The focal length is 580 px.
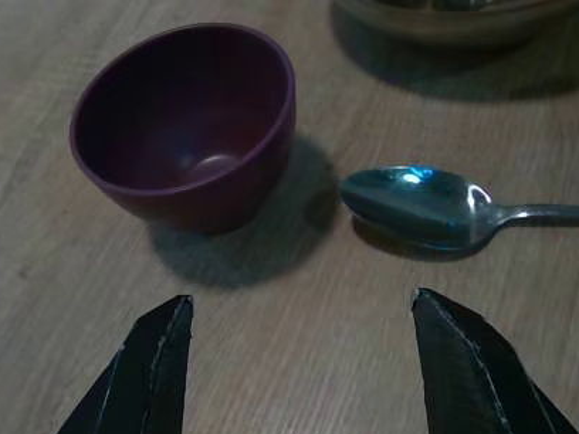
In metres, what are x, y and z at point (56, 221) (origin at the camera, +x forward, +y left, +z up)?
(0.308, 0.128, -0.003)

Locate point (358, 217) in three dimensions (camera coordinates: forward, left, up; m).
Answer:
(0.263, -0.030, 0.000)

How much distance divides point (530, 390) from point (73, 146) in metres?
0.217

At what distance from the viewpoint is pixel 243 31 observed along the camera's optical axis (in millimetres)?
263

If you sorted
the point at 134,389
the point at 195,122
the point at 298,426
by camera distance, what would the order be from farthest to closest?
the point at 195,122 > the point at 298,426 > the point at 134,389

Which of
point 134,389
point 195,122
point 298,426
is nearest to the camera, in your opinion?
point 134,389

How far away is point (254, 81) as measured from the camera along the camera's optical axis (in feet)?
0.900

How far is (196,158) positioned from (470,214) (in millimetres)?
138

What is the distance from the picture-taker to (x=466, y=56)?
32.3 cm

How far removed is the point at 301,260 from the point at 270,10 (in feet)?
0.625

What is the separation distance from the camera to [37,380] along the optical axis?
0.854ft

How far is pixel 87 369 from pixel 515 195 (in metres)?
0.213

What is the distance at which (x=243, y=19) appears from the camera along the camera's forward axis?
0.380m

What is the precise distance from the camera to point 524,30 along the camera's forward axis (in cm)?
28.7

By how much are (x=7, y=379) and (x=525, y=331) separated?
23.1 cm

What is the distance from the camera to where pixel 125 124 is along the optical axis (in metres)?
0.281

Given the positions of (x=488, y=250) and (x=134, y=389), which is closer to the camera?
(x=134, y=389)

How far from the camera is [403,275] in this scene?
25.8 cm

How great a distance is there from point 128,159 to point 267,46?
8.6 centimetres

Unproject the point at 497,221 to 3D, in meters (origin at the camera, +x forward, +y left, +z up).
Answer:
(0.256, -0.089, -0.002)

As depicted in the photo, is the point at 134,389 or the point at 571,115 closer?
the point at 134,389

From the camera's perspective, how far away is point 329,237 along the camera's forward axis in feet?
0.908

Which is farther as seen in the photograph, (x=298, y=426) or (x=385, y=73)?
(x=385, y=73)
